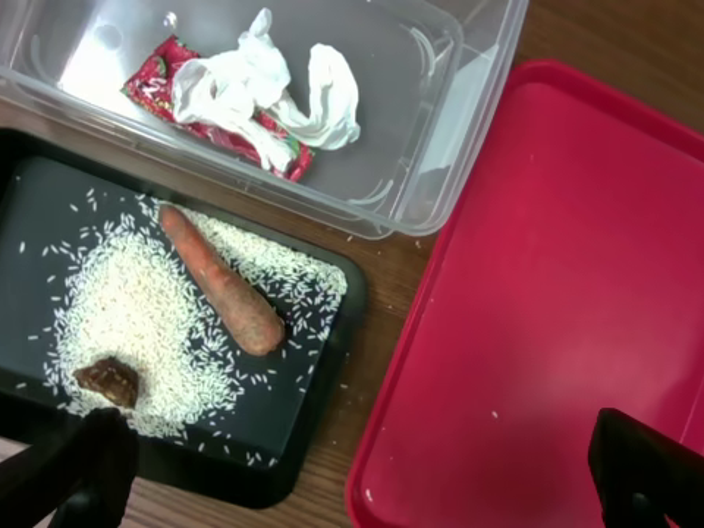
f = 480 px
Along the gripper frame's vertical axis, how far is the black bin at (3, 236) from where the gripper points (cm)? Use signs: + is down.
5
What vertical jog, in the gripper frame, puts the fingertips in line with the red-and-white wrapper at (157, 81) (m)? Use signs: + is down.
-0.04
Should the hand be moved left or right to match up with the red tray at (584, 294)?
right
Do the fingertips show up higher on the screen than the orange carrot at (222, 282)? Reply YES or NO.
NO
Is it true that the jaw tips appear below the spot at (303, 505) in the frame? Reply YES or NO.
NO
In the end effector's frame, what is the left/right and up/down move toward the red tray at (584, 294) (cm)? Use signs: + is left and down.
-19, 13
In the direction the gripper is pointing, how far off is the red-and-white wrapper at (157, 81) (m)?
0.28
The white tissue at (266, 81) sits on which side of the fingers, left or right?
left
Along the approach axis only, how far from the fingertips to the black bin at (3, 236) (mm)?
231
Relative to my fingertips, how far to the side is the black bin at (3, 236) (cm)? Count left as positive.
25
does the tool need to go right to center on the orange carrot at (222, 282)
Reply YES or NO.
NO
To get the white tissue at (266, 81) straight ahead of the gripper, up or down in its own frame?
up
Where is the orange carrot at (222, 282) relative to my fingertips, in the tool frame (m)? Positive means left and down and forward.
0.10, 0.08, 0.22
